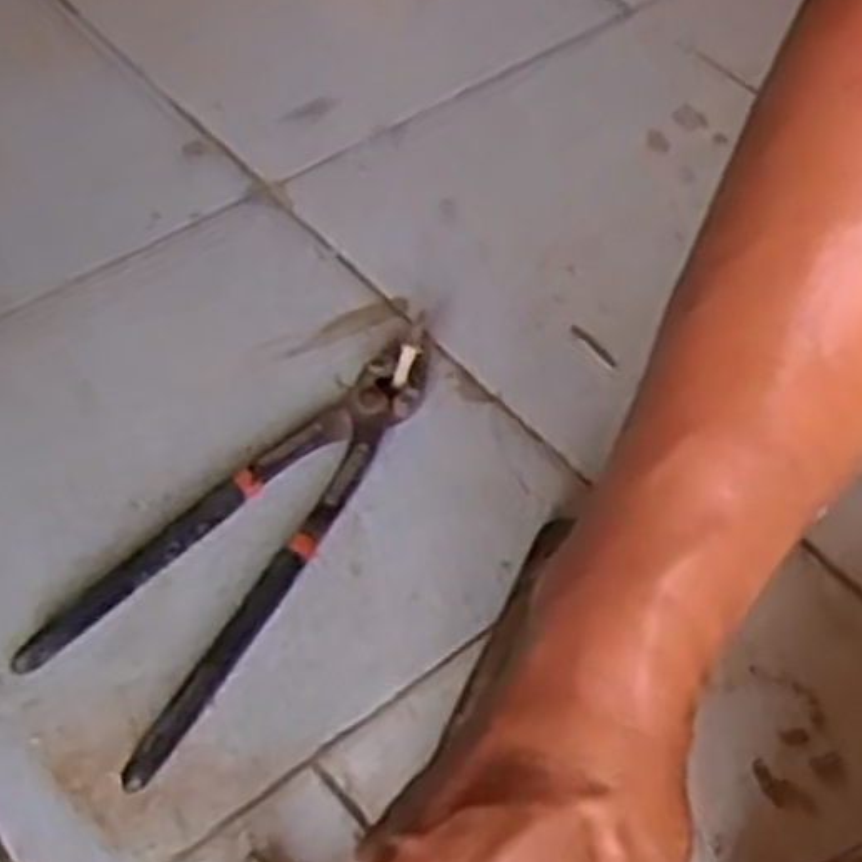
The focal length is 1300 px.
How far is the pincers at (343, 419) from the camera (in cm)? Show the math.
Endpoints: (37, 669), (389, 342)
Actual size ≈ 21.6 cm
Size in pixels = √((389 - 37)² + (669 - 342)²) = 480 px
Depth = focal length · actual size / size in pixels = 1300 · 21.6 / 480 = 58.5 cm
